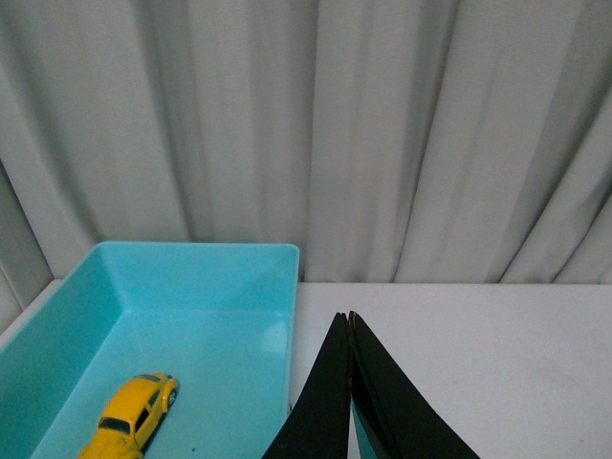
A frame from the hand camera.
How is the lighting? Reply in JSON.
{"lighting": "soft and fairly dim"}
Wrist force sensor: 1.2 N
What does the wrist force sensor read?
The wrist force sensor reads 1.2 N.
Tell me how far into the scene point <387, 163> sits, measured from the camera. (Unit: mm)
437 mm
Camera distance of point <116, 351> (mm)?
441 mm
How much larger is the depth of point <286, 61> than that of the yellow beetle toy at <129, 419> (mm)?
65 mm
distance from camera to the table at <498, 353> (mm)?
451 mm
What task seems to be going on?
Putting a toy in or taking it out
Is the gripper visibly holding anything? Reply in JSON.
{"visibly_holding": false}
